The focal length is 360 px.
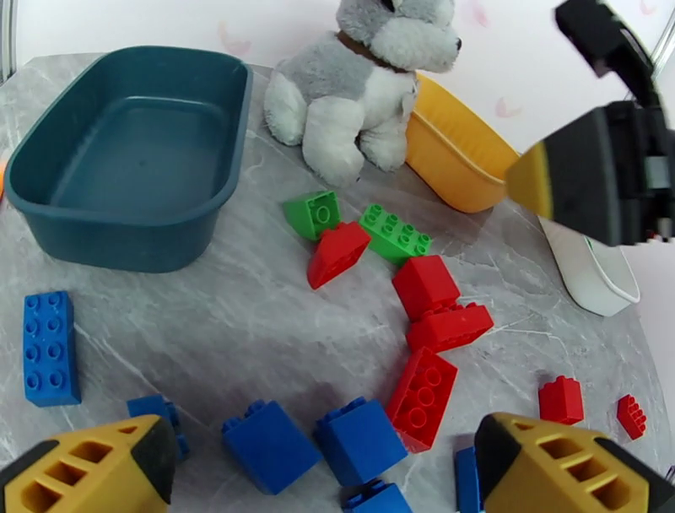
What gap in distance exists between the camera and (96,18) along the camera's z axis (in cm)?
31.6

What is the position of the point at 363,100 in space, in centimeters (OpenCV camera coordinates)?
(3.1, -14.2, 28.5)

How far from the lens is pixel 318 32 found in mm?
419

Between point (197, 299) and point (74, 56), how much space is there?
464 mm

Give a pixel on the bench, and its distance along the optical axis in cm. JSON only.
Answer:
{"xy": [210, 312], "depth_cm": 21.3}

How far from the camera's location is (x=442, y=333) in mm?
226

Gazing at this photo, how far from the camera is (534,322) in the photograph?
319 mm

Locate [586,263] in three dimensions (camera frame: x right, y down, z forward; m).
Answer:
(0.319, -0.001, 0.344)

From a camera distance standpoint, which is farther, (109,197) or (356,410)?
(109,197)

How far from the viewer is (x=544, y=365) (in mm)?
287

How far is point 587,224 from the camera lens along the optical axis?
121 mm

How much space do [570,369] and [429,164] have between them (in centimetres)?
27.8

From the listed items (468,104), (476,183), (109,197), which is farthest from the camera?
(468,104)

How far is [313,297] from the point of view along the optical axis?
247mm

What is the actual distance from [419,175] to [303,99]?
163mm

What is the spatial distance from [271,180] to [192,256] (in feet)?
0.390

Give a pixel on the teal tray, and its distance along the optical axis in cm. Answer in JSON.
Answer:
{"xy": [118, 240], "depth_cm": 16.8}

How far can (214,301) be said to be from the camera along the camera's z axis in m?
0.219

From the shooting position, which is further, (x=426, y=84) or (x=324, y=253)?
(x=426, y=84)
